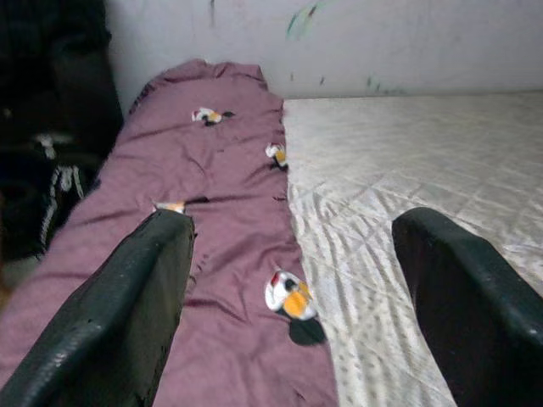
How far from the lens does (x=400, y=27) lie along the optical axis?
1.214m

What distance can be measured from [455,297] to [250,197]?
25.49 inches

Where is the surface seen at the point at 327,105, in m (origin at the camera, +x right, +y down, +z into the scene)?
(0.196, -0.341, 1.240)

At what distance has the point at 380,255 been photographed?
608mm

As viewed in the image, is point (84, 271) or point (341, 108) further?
point (341, 108)

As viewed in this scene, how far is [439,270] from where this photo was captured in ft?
0.257

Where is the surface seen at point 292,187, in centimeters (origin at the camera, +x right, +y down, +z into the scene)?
(4.6, -2.9, 79.5)

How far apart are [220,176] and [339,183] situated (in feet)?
0.910

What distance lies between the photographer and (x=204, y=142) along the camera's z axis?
91.9 cm

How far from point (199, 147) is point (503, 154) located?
2.627 feet

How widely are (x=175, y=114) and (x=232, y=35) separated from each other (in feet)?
1.265

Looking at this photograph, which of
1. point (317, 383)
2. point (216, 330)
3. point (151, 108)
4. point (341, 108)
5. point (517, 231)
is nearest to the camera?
point (317, 383)

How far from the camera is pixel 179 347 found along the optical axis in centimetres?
44.4

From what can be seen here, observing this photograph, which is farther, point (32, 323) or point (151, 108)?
point (151, 108)

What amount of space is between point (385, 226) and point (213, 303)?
366mm

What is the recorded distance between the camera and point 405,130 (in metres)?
1.052

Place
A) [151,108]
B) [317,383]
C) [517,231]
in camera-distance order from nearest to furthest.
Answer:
[317,383], [517,231], [151,108]

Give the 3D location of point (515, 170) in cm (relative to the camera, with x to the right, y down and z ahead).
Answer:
(59.3, -7.3, 84.2)

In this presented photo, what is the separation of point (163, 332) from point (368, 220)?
2.133 ft

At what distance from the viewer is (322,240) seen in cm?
64.6

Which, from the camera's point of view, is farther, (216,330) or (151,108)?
(151,108)

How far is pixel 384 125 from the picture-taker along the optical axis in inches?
42.48

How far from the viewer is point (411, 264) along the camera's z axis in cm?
9.5
